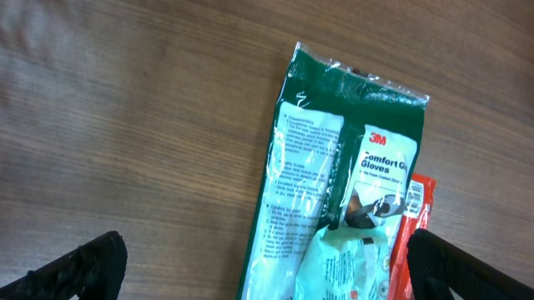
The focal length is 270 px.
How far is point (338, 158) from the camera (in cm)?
21.2
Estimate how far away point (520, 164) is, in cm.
28.8
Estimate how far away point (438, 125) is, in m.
0.259
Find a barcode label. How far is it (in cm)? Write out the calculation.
Position in the image: (415, 188)
Edges: (412, 216), (417, 183)
Size in pixels = sqrt((417 - 412)^2 + (216 - 183)^2) = 33 px
True size ≈ 3.0 cm
Distance from the camera = focal length * true size / size in pixels = 270 * 3.0 / 33 = 24.5 cm
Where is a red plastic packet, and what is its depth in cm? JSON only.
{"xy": [415, 216], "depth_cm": 23.9}
